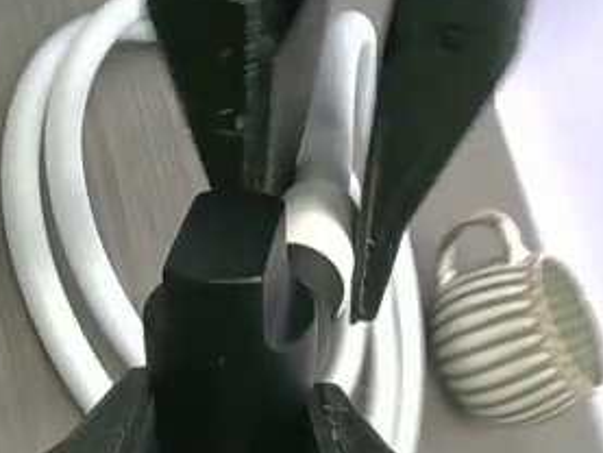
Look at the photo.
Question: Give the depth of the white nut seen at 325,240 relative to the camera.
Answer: ~17.3 centimeters

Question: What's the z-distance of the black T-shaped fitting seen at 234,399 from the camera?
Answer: ~11.8 centimeters

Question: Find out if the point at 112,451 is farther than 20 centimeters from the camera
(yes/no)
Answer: no

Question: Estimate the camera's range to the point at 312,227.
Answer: ~17.4 centimeters

